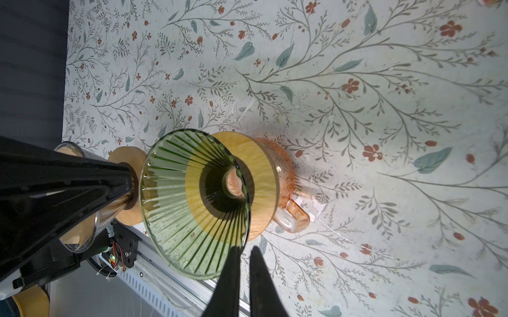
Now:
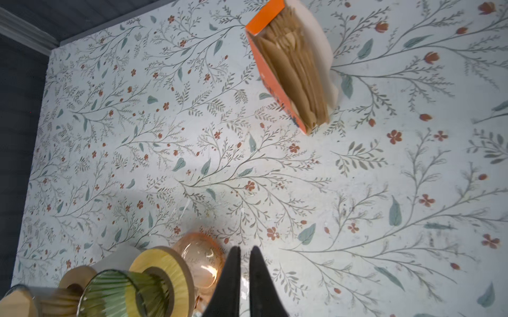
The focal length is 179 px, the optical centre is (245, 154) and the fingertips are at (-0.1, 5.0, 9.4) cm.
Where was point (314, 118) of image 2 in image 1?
out of view
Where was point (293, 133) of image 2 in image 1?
[456, 2]
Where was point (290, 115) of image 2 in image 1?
out of view
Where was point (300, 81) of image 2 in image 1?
out of view
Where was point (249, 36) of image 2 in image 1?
out of view
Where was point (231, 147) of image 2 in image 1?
[330, 27]
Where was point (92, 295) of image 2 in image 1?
[157, 161]
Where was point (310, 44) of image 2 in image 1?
out of view
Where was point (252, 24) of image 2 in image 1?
out of view
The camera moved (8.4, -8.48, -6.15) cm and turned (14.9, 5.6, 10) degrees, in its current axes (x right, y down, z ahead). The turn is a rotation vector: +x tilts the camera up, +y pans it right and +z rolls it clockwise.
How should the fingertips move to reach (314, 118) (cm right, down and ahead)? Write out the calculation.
Same point in image 1: out of view, so can't triangulate
Estimated depth ≈ 23.7 cm
Right of the camera ≈ 9.1 cm
Down from the camera ≈ -4.5 cm
From the fingertips = (right, down, depth) − fingertips = (9.1, -4.5, 23.7) − (-0.1, 5.0, 9.4) = (9.2, -9.5, 14.3) cm
Between the fingers? no
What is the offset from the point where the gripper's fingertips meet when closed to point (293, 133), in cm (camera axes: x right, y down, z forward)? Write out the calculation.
Same point in image 1: (456, 2)
Lens distortion: small
Without the rotation = (456, 2) rotated by (-14.9, -5.6, -10) degrees = (371, 54)
Shift in y = 54 − 133 = -79 px
Pixels from centre = 54 − 154 = -100 px
Depth = (focal length × move down − pixels from centre × move ahead) / shift = (179 × (-8.48) − (-100) × (-6.15)) / (-79) = (-1517.92 − 615) / (-79) = -2132.92 / (-79) = 27.0 cm
Right of the camera ≈ 7.3 cm
Down from the camera ≈ -3.0 cm
From the fingertips = (right, down, depth) − fingertips = (7.3, -3.0, 27.0) − (-0.1, 5.0, 9.4) = (7.4, -8.0, 17.6) cm
Between the fingers? no
